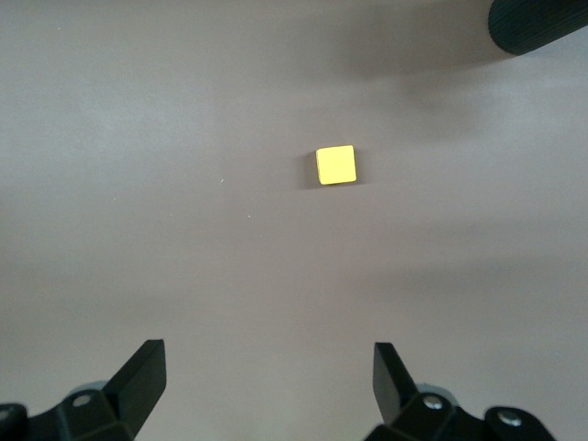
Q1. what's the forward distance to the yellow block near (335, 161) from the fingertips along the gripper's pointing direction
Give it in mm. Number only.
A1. 338

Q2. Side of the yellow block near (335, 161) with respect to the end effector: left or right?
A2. right

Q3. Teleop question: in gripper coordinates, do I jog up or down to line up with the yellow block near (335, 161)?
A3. up

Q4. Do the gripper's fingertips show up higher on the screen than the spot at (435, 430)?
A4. yes

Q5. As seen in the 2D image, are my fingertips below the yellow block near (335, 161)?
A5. yes

